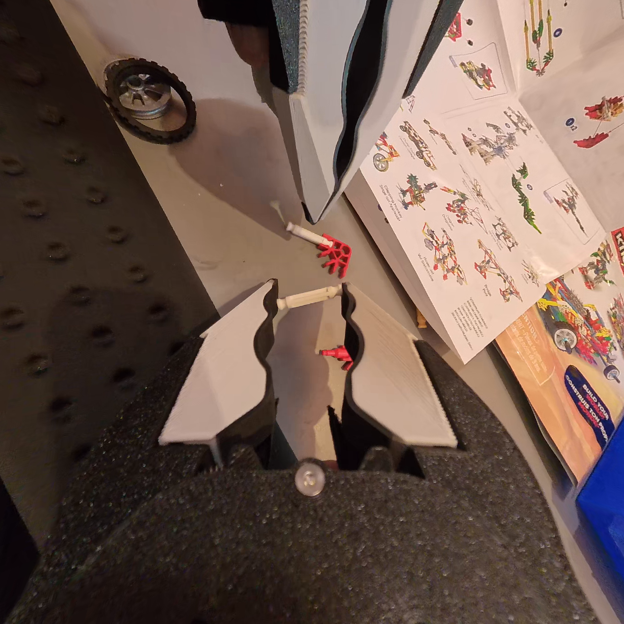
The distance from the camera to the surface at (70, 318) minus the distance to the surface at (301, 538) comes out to 7.0 cm.
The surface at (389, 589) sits 3.9 cm from the camera.
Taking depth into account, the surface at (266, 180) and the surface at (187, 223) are 6.2 cm apart.
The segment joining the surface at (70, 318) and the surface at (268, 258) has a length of 10.3 cm.
